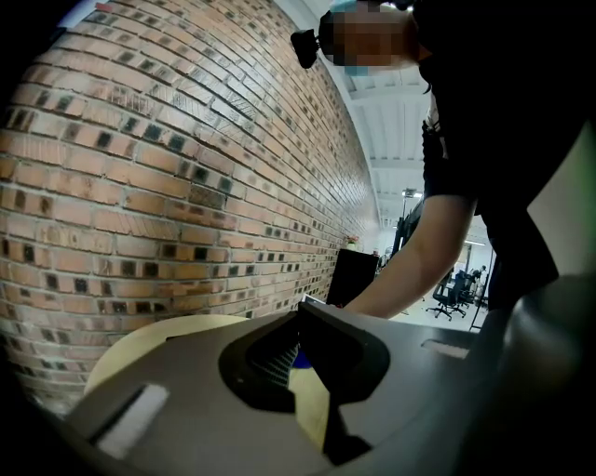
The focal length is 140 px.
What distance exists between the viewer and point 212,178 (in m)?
0.396

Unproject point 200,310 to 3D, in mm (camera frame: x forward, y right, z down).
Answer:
(420, -359, 279)

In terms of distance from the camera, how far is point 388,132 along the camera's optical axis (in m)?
1.792

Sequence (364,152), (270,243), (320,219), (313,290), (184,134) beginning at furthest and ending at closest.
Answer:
(364,152)
(313,290)
(320,219)
(270,243)
(184,134)

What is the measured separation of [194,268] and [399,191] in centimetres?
484.6

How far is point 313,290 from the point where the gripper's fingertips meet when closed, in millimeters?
1182

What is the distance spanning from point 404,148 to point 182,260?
3365mm

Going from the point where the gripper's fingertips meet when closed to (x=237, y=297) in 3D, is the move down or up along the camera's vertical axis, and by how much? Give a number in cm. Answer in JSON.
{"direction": "down", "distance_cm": 21.8}

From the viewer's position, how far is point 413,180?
2.863m

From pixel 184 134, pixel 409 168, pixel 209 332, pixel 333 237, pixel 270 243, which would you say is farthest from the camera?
pixel 409 168

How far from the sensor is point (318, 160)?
0.886 meters

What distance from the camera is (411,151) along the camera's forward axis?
201.9cm

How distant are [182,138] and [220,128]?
0.134 m

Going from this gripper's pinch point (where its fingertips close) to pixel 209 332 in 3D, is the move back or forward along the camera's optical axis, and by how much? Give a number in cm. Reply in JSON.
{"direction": "back", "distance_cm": 4.4}

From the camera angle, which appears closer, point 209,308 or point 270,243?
point 209,308

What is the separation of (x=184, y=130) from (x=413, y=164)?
3578 millimetres

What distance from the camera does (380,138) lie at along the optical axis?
198.8 centimetres

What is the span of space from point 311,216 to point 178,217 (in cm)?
74.7

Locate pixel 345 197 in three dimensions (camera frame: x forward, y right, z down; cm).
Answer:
(145.6, 52.0, -41.5)

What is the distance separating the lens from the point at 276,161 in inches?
23.44

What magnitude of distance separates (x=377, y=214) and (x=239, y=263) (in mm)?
4620

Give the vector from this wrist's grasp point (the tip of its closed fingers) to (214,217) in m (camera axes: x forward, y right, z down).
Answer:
(0.317, -0.286, -0.115)

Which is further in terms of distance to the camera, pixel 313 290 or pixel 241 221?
pixel 313 290

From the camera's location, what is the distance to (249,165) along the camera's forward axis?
0.493m

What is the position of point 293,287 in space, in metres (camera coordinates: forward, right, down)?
(0.915, -0.029, 0.354)

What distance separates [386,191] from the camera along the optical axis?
3.837 metres

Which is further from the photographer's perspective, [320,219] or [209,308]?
[320,219]
